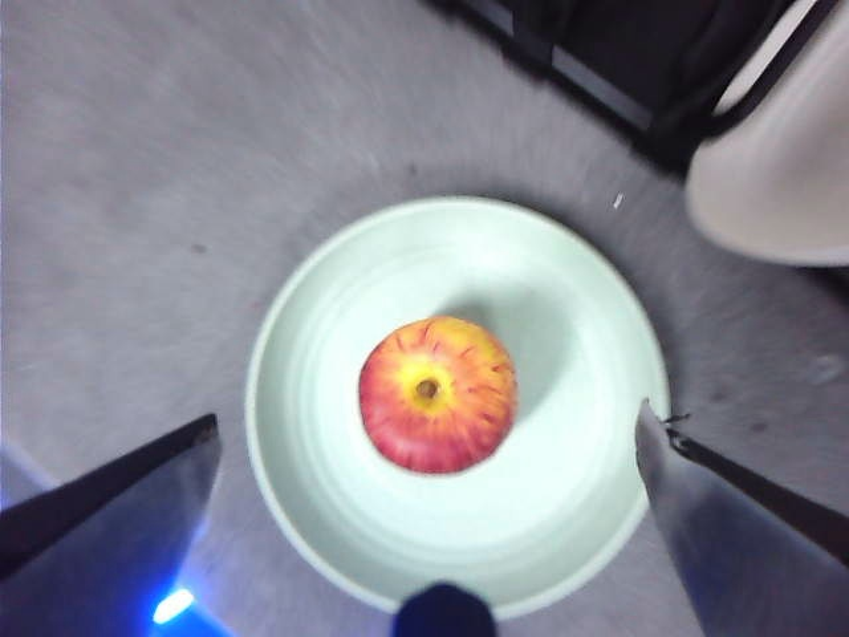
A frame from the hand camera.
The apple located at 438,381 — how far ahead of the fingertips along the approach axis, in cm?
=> 10.1 cm
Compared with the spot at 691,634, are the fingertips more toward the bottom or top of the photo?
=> Top
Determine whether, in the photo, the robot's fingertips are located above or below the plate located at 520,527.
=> Above
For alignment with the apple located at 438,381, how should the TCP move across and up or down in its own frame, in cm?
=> Right 0.2 cm; down 4.0 cm
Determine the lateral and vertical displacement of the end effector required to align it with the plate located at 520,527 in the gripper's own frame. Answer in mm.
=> Right 43 mm; down 133 mm
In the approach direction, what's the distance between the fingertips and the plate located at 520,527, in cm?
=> 12.4 cm
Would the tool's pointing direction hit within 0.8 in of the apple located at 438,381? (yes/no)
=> No
